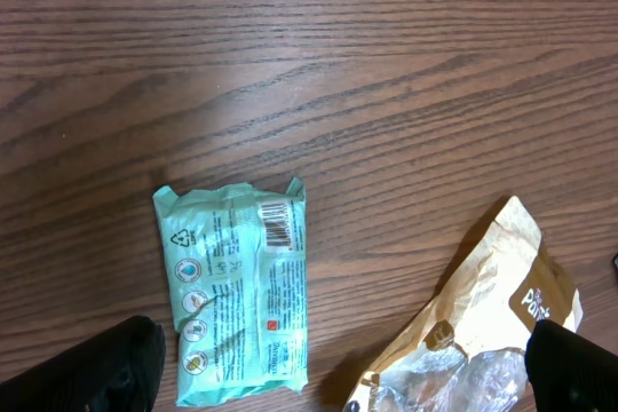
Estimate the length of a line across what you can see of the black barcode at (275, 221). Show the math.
Physical size ≈ 2.4 cm
Edges: (274, 201), (278, 246)
Apparent size = √((278 − 274)² + (246 − 201)²) = 45 px
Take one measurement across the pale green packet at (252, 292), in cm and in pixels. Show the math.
Physical size ≈ 7.0 cm
Edges: (171, 297), (305, 289)
Apparent size = √((305 − 171)² + (297 − 289)²) = 134 px
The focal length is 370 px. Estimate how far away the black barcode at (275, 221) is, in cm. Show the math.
Distance from the camera = focal length × physical size ÷ apparent size = 370 × 2.4 ÷ 45 = 19.7 cm
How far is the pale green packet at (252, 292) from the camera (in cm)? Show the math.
Distance from the camera = focal length × physical size ÷ apparent size = 370 × 7.0 ÷ 134 = 19.3 cm
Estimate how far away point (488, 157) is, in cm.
26.0
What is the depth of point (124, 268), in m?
0.203
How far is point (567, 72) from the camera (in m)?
0.264
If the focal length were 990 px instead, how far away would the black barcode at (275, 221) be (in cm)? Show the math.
Distance from the camera = focal length × physical size ÷ apparent size = 990 × 2.4 ÷ 45 = 52.8 cm
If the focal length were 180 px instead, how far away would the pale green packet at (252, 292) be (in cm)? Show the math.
Distance from the camera = focal length × physical size ÷ apparent size = 180 × 7.0 ÷ 134 = 9.4 cm
